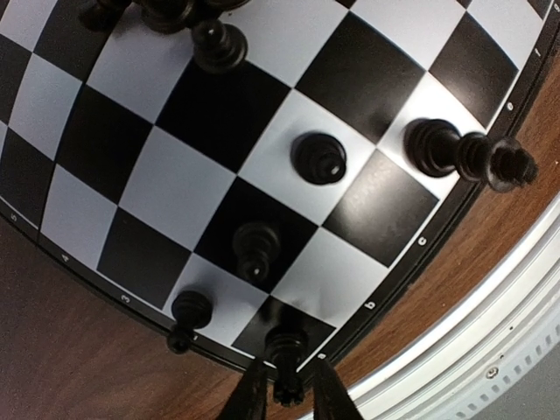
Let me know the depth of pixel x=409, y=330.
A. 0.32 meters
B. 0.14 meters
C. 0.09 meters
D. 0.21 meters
B
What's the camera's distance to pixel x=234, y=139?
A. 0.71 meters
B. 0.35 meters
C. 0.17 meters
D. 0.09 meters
D
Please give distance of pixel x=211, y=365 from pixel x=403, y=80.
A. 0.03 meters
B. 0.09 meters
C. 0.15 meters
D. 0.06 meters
C
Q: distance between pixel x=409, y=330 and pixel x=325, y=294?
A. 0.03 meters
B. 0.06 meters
B
